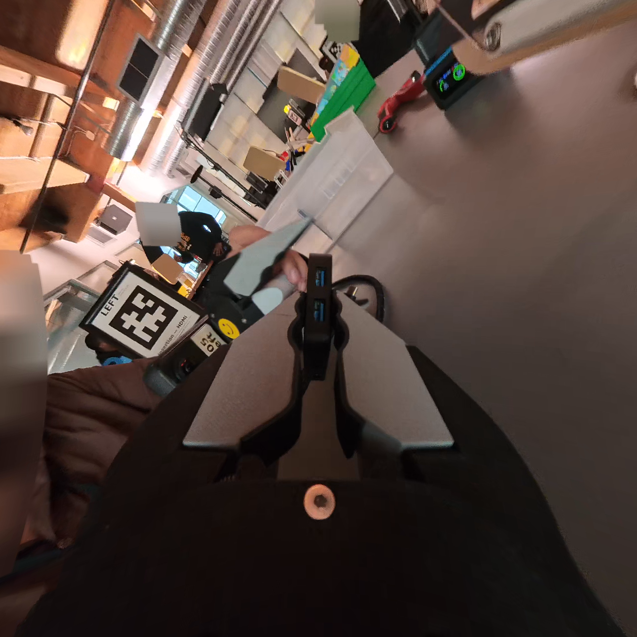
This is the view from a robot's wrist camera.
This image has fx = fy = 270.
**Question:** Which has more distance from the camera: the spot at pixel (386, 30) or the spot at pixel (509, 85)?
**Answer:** That would be the spot at pixel (386, 30).

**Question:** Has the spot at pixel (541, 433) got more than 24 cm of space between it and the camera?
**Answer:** No

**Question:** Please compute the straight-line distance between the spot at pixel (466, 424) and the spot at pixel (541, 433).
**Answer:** Looks like 7.3 cm.

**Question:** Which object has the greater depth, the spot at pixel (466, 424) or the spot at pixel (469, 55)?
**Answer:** It's the spot at pixel (469, 55).

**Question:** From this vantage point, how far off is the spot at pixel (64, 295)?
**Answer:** Estimated at 427.9 cm.

